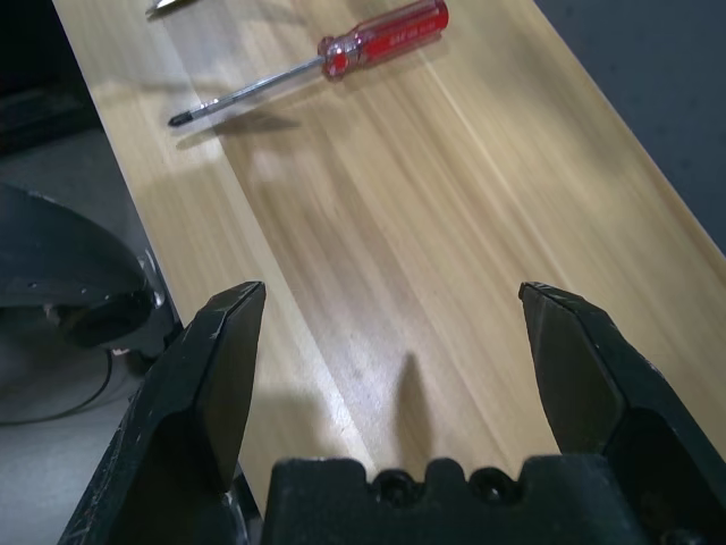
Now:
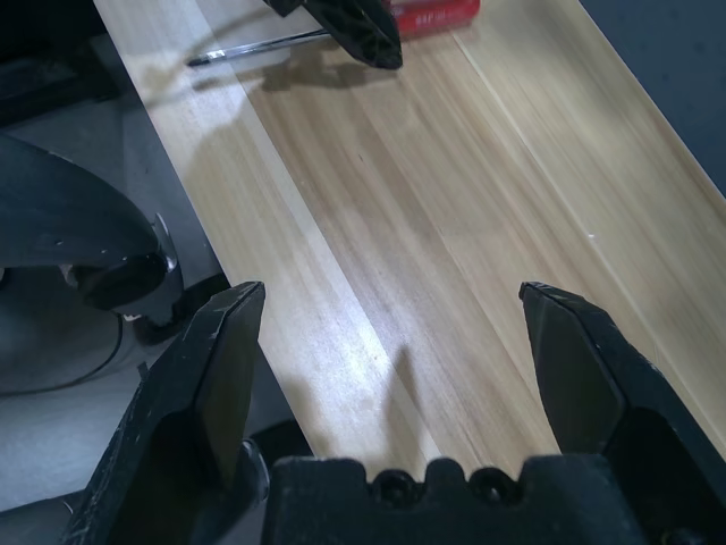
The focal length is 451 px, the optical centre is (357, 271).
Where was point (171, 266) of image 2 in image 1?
[159, 302]
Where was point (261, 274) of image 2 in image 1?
hidden
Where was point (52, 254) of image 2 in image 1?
[32, 295]
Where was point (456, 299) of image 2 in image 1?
[433, 368]
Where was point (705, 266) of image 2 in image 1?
[706, 334]
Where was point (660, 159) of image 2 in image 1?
[657, 217]
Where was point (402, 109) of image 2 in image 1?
[382, 161]
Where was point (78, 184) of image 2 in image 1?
[59, 224]
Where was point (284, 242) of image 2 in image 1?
hidden
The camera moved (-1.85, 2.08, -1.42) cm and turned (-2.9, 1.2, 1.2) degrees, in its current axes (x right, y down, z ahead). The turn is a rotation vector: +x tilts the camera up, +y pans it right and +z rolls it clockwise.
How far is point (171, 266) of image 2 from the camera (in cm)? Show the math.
Match in image 1: (159, 302)
Lens distortion: small
Without the rotation = (159, 302) rotated by (2.9, -1.2, -1.2) degrees = (149, 284)
Parallax in x = 149 - 171 = -22 px
Pixels from centre = 149 - 357 = -208 px
Depth = (focal length * move right - pixels from centre * move ahead) / parallax = (451 * (-1.85) - (-208) * (-1.42)) / (-22) = (-834.35 - 295.36) / (-22) = -1129.71 / (-22) = 51.4 cm
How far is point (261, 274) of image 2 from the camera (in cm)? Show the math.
Match in image 1: hidden, so can't triangulate
Estimated depth: about 22.6 cm
